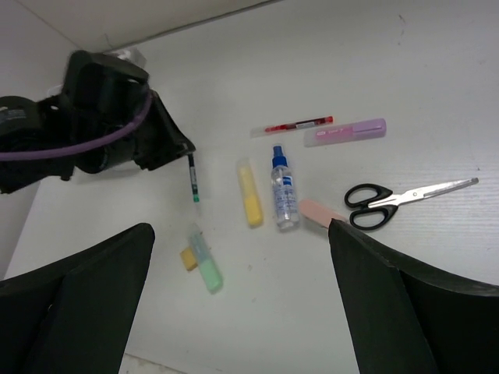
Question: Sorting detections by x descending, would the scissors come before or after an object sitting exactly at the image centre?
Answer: Before.

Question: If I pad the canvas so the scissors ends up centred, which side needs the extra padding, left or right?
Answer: Right.

